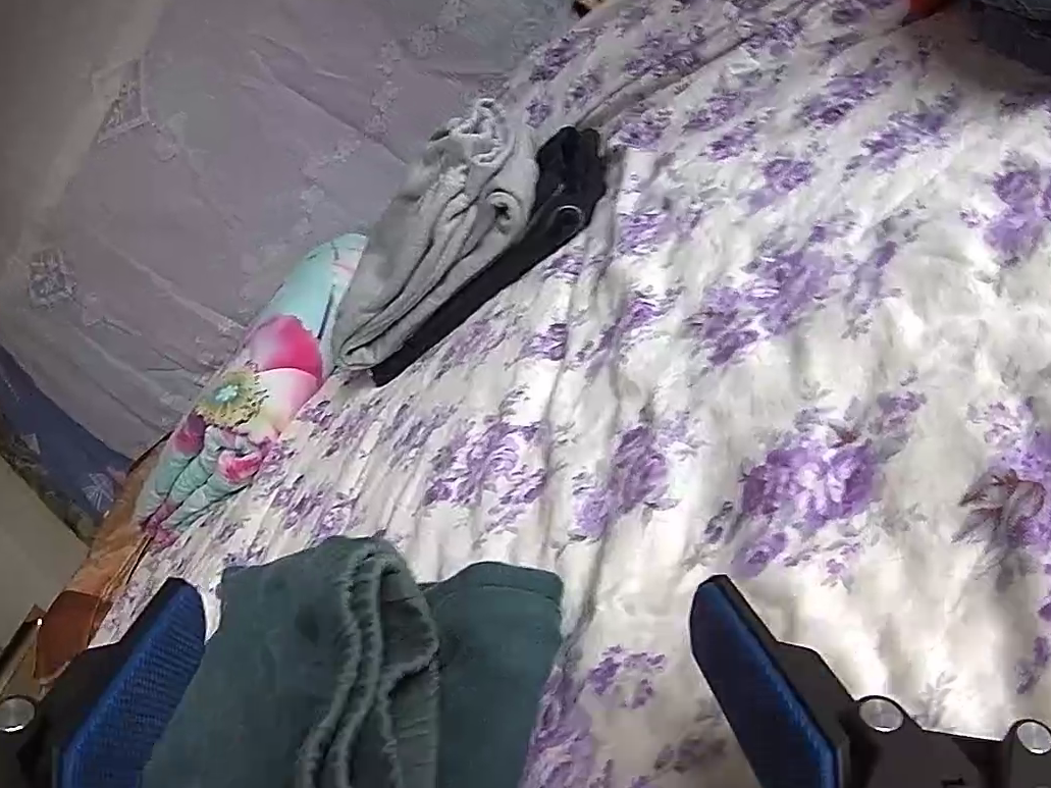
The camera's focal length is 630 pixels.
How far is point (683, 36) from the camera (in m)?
0.498
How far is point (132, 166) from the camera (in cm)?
95.9
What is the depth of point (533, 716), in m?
0.157
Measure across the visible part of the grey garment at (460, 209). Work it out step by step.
Actual size ≈ 27.0 cm
Edge pixels: (358, 368), (516, 123)
Size in the image = √((516 - 358)² + (368 - 123)²) = 292 px
